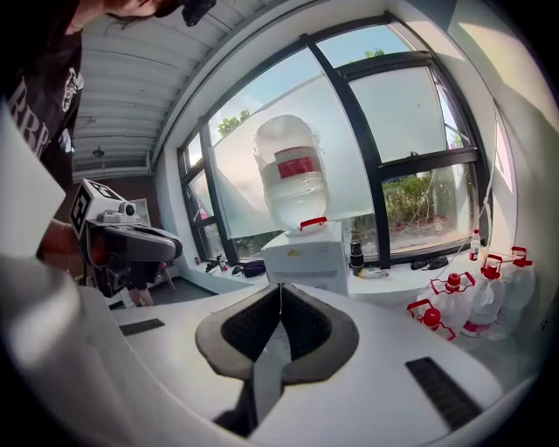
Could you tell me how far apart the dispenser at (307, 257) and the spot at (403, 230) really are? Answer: 94.2 centimeters
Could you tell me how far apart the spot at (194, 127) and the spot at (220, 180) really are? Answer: 119.7 centimeters
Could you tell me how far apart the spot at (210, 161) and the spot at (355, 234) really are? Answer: 191.0 centimeters
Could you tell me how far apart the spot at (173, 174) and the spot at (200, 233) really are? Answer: 122.3 centimeters
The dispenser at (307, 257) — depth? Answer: 43.2 centimeters
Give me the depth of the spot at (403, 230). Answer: 81.3 centimeters
